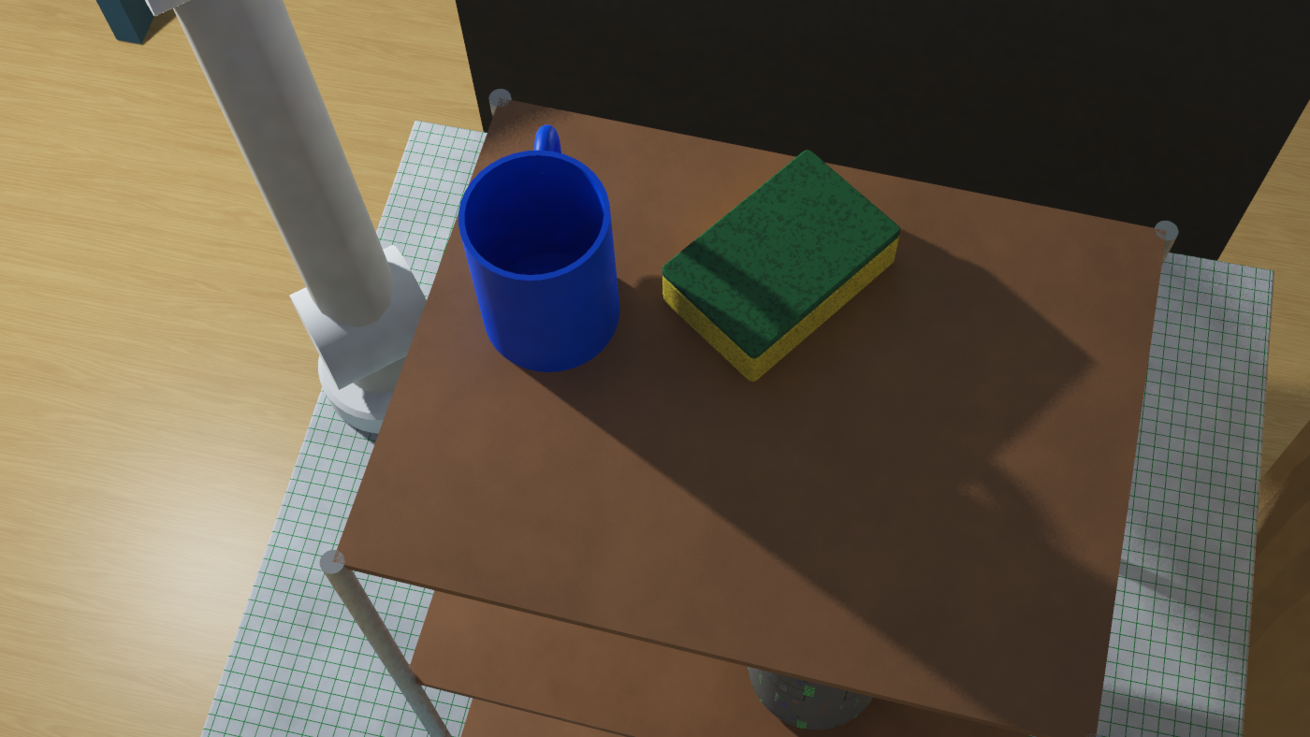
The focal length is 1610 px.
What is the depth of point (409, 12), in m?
2.320
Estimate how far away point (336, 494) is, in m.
1.290
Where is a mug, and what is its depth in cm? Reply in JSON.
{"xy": [536, 237], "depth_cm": 85.1}
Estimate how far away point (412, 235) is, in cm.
139.5
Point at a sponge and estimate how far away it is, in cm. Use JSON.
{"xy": [779, 264], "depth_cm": 82.7}
